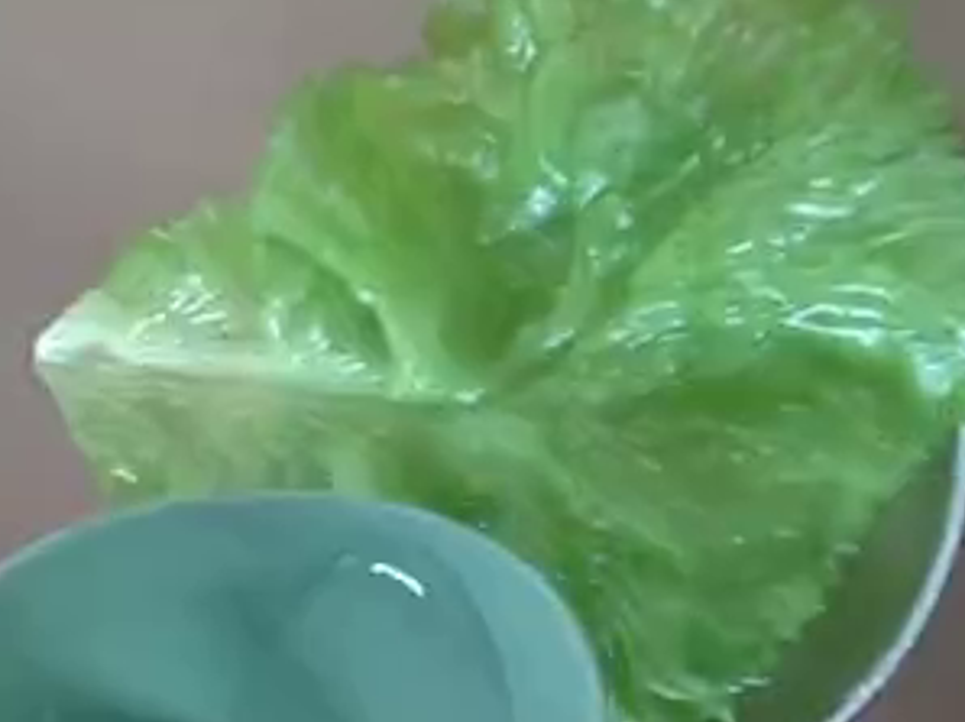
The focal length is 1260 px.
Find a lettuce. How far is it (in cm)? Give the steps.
Location: (633, 276)
Edge pixels: (322, 79), (830, 587)
Size in pixels = √((830 - 322)² + (587 - 79)²) = 718 px
True size ≈ 10.8 cm
Depth = focal length × true size / size in pixels = 1260 × 10.8 / 718 = 19.0 cm
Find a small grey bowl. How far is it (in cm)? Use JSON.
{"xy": [843, 658], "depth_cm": 17.4}
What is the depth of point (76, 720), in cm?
14.8
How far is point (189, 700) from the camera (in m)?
0.15
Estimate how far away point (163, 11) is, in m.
0.32
